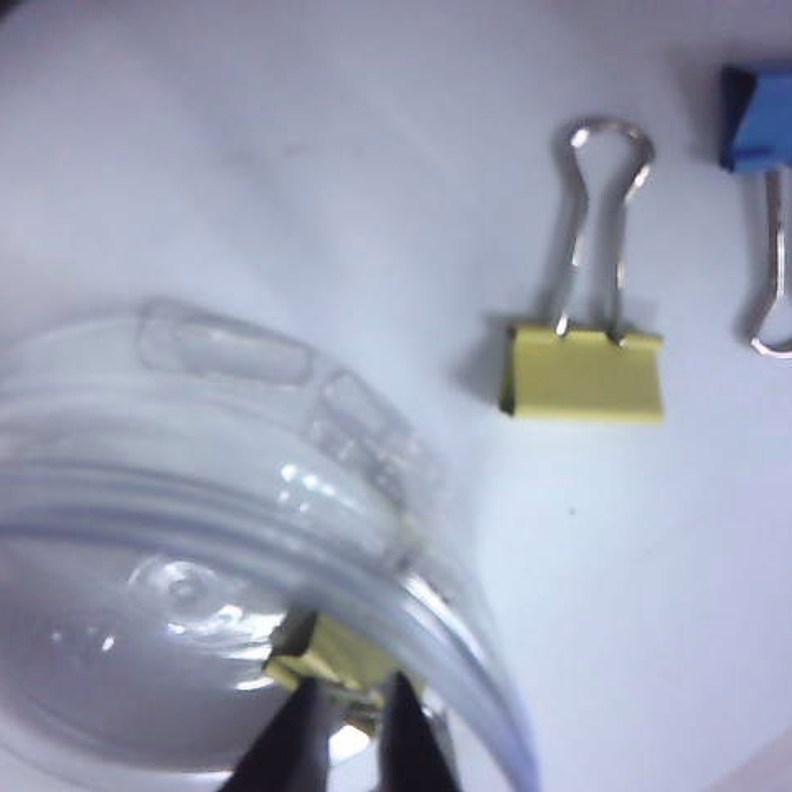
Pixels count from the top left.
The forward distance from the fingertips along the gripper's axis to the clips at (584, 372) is 0.046 metres.
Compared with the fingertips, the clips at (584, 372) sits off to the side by 0.034 metres to the right.
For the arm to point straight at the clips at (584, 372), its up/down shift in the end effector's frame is 0.023 metres up.
